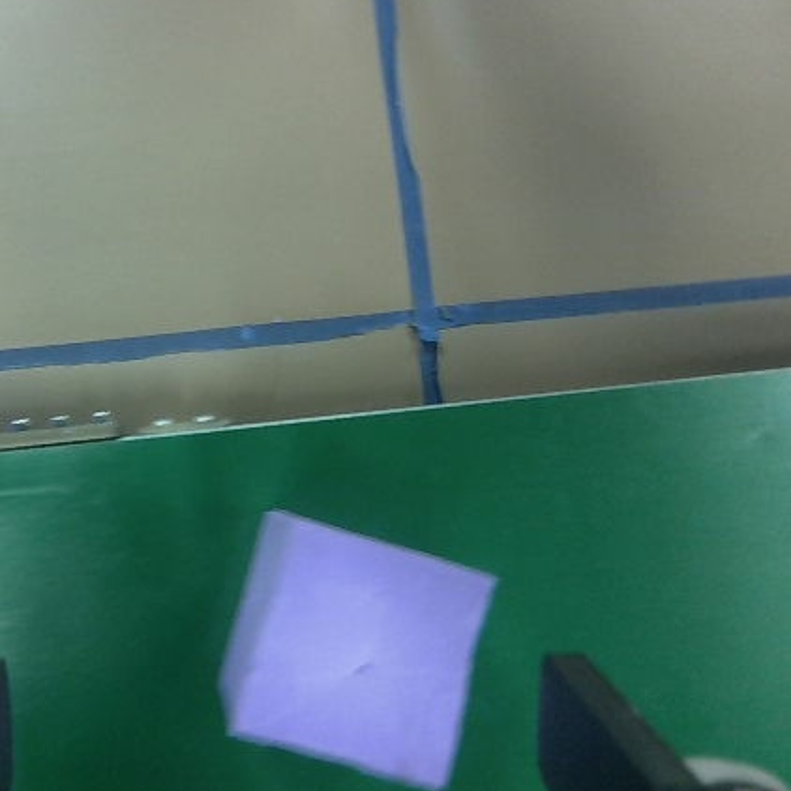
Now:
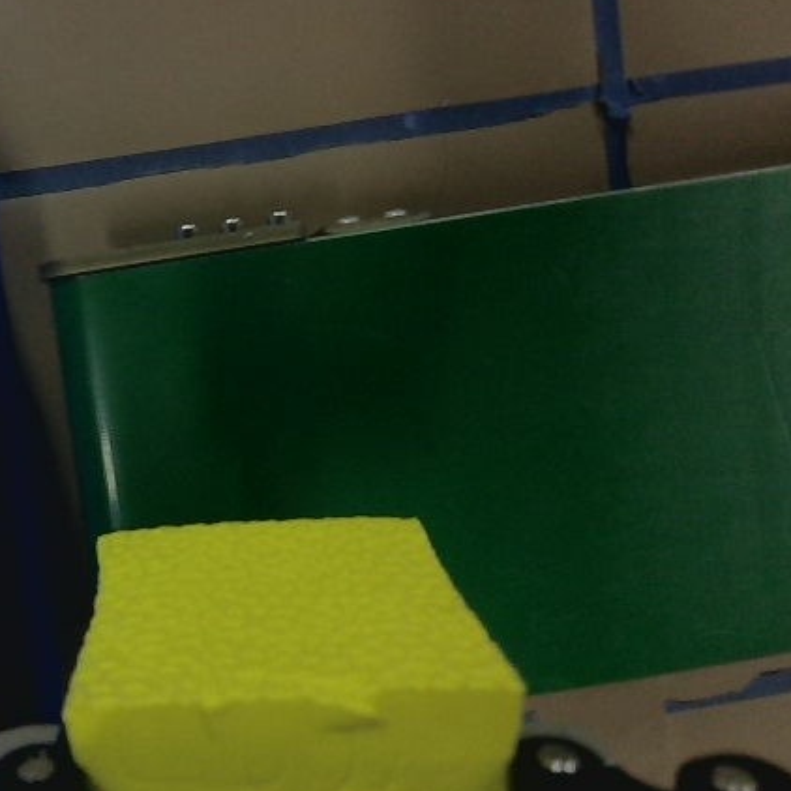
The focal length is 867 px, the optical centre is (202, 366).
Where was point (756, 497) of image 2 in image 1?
[525, 691]
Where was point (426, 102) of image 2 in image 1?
[262, 317]
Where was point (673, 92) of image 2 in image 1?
[476, 319]
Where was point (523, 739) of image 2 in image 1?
on the gripper
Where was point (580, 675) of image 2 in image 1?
out of view
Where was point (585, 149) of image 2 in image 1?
[401, 364]
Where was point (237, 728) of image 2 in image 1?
out of view
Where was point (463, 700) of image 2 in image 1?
moved
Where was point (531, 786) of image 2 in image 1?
on the gripper
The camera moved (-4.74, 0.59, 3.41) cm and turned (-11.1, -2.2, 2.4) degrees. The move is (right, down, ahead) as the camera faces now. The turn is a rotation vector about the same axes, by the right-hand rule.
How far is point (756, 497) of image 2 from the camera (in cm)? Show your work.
Same point in image 1: (525, 691)
Lens distortion: small
Without the rotation = (525, 691) rotated by (11.1, 2.2, -2.4) degrees = (556, 500)
Shift in x = 556 − 756 = -200 px
Pixels from centre = 556 − 202 = 354 px
Depth = (focal length × move right − pixels from centre × move ahead) ÷ shift = (867 × (-4.74) − 354 × 3.41) ÷ (-200) = (-4109.58 − 1207.14) ÷ (-200) = -5316.72 ÷ (-200) = 26.6 cm
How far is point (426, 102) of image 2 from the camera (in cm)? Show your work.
Same point in image 1: (262, 317)
Lens distortion: small
Without the rotation = (262, 317) rotated by (11.1, 2.2, -2.4) degrees = (292, 141)
Shift in x = 292 − 426 = -134 px
Pixels from centre = 292 − 202 = 90 px
Depth = (focal length × move right − pixels from centre × move ahead) ÷ shift = (867 × (-4.74) − 90 × 3.41) ÷ (-134) = (-4109.58 − 306.9) ÷ (-134) = -4416.48 ÷ (-134) = 33.0 cm
